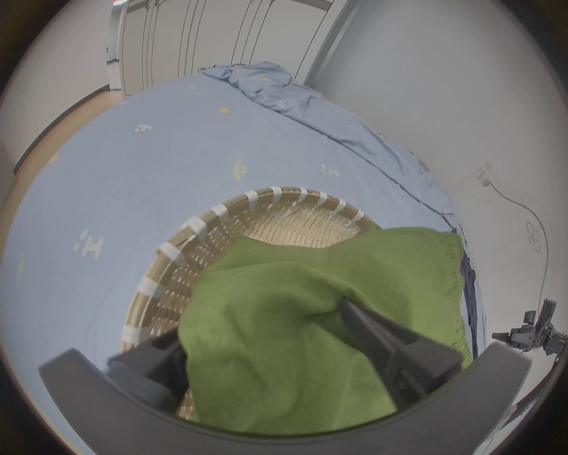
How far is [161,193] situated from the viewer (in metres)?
0.17

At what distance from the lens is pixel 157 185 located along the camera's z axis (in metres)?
0.17

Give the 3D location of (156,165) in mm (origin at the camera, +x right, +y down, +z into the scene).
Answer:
(-195, -96, 182)

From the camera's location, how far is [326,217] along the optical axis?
0.17 meters

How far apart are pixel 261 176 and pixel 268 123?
0.697ft

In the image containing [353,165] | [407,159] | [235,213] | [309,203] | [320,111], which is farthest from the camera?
[407,159]

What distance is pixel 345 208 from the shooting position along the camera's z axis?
0.16 metres

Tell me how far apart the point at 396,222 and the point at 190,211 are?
43.3cm

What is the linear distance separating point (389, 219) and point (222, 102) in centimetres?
53.8

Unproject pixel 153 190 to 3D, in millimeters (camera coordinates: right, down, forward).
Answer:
(-174, -50, 164)

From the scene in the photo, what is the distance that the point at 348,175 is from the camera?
34.6 centimetres

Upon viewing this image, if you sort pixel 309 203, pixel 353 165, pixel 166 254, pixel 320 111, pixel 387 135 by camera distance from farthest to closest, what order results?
1. pixel 387 135
2. pixel 320 111
3. pixel 353 165
4. pixel 309 203
5. pixel 166 254

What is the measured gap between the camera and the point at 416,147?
117.2 centimetres

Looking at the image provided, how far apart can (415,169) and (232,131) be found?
2.589ft

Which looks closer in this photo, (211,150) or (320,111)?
(211,150)

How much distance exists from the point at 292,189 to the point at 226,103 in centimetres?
40.2

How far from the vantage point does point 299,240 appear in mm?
171

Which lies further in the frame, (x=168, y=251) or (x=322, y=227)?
(x=322, y=227)

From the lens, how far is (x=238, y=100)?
14.58 inches

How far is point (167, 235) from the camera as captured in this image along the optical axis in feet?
0.49

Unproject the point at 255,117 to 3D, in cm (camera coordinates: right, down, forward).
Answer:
(-7.4, -28.6, 34.1)

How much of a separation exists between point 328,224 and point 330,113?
0.50 m

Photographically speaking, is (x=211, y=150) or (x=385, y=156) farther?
(x=385, y=156)
